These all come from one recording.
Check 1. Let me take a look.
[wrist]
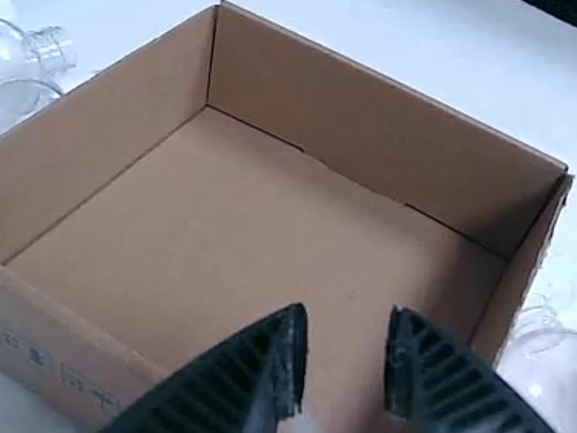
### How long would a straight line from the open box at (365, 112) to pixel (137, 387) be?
They're about 14.3 cm apart.

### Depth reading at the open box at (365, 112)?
The depth is 26.6 cm.

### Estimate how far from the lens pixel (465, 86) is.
Close to 36.3 cm.

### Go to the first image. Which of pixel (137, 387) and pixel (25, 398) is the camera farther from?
My answer is pixel (25, 398).

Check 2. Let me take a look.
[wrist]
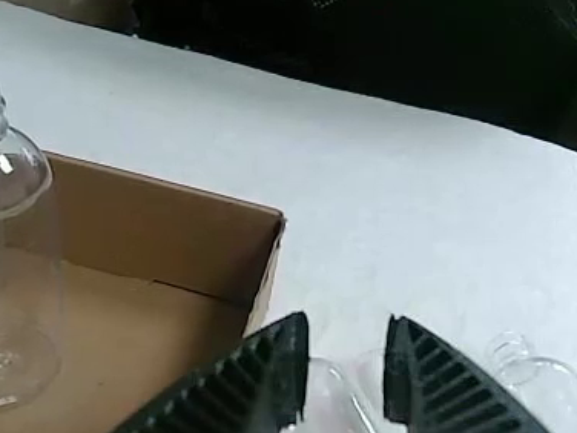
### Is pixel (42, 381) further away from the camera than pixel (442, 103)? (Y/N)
N

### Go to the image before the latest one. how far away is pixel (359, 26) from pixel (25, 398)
26.3 cm

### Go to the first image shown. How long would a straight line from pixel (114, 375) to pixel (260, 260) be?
9.4 cm

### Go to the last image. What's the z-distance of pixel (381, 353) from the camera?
It's about 29.1 cm away.

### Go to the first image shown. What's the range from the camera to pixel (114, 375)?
About 17.1 cm from the camera.

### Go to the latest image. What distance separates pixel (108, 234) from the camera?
The camera is 28.7 cm from pixel (108, 234).

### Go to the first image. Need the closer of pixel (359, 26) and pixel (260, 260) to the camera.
Pixel (260, 260) is closest.

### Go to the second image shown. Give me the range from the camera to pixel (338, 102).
Roughly 45.7 cm from the viewpoint.

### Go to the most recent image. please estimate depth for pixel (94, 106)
Approximately 40.7 cm.

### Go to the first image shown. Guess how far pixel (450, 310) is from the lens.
Estimated at 25.4 cm.

